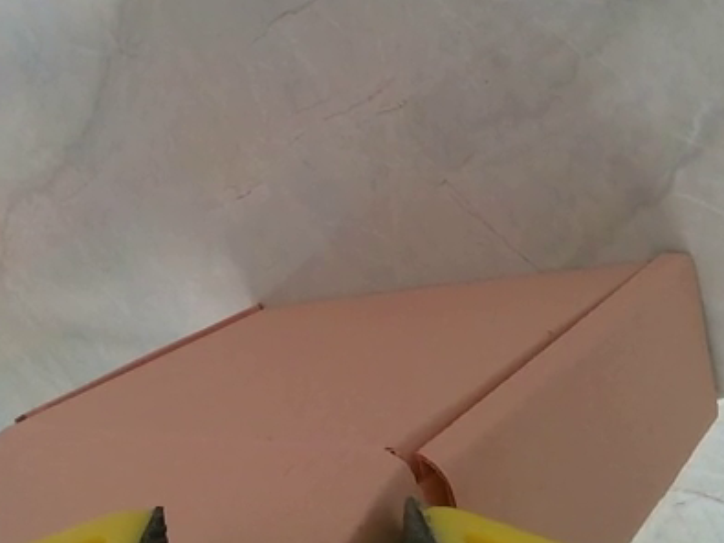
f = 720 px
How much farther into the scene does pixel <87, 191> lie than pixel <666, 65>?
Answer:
6.0 in
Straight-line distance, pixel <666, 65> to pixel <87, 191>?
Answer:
9.5 in
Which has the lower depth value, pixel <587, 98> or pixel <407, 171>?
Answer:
pixel <587, 98>
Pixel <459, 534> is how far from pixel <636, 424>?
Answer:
3.1 in
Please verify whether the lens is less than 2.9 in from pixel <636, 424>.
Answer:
no
